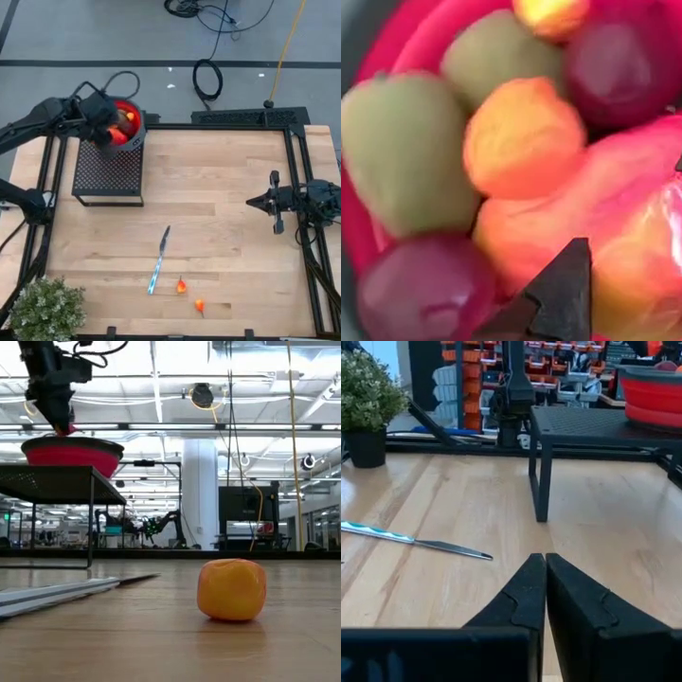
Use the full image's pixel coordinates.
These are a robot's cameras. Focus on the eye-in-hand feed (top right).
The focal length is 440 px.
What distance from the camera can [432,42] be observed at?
8.05 inches

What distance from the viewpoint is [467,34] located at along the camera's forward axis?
0.591ft

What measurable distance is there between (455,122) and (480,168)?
35 mm

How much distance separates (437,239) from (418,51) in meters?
0.087

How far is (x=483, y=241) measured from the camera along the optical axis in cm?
18.0

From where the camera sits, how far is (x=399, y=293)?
152 millimetres

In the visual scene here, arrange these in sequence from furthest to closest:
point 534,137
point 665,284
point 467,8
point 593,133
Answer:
point 467,8 → point 593,133 → point 534,137 → point 665,284

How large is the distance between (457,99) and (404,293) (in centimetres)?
7.6

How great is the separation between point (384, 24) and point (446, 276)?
4.33 inches

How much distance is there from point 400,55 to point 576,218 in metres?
0.110

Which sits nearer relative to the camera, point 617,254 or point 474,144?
point 617,254

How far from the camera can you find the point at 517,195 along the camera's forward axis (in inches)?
6.10

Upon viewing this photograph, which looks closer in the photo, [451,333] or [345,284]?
[451,333]

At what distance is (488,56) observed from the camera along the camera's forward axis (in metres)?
0.174

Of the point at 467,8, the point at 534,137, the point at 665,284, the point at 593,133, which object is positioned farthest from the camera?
the point at 467,8

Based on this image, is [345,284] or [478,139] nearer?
[478,139]

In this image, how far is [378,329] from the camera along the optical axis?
6.21 inches

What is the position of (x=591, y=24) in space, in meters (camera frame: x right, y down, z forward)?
(0.029, -0.053, 0.155)

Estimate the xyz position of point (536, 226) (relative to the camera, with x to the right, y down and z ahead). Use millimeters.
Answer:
(10, 21, 166)

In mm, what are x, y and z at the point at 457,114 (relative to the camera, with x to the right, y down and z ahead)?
(-20, -22, 178)

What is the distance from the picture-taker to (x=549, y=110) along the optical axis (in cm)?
14.6

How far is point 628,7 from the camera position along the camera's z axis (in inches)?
6.07
